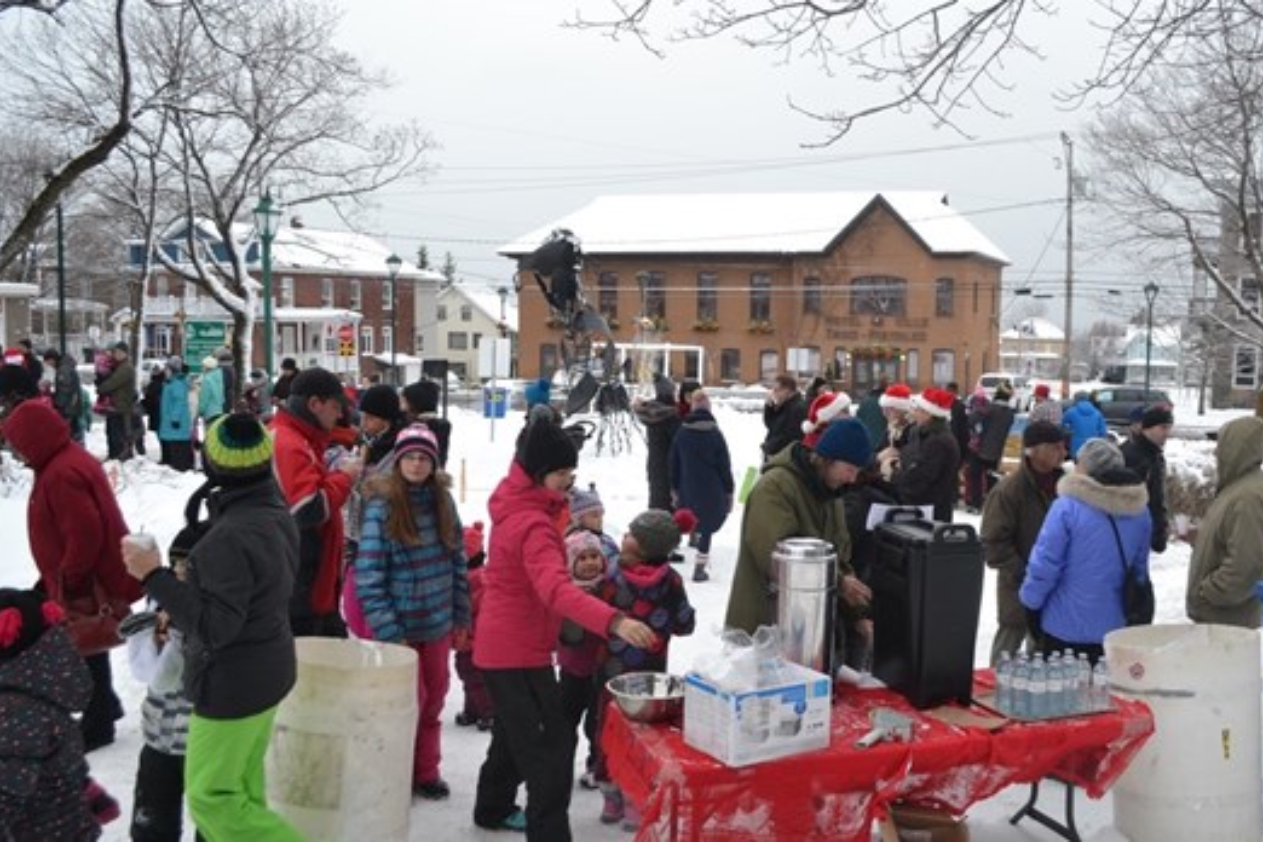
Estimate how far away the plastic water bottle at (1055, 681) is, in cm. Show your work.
Edges: (1055, 652), (1055, 717)
Real size ≈ 24.4 cm
Apparent size = 717 − 652 = 65 px
Focal length ≈ 1140 px
Distance from the camera = focal length × real size / apparent size = 1140 × 24.4 / 65 = 427.9 cm
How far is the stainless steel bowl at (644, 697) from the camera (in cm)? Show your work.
Edges: (605, 688), (683, 688)
Real size ≈ 27.5 cm
Apparent size = 683 − 605 = 78 px
Distance from the camera = focal length × real size / apparent size = 1140 × 27.5 / 78 = 401.9 cm
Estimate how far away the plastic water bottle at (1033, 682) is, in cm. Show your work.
Edges: (1037, 653), (1033, 719)
Real size ≈ 24.4 cm
Apparent size = √((1037 − 1033)² + (719 − 653)²) = 66 px
Distance from the camera = focal length × real size / apparent size = 1140 × 24.4 / 66 = 421.5 cm
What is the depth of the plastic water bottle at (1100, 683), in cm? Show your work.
Edges: (1100, 660), (1100, 712)
Real size ≈ 20.1 cm
Apparent size = 712 − 660 = 52 px
Distance from the camera = focal length × real size / apparent size = 1140 × 20.1 / 52 = 440.7 cm
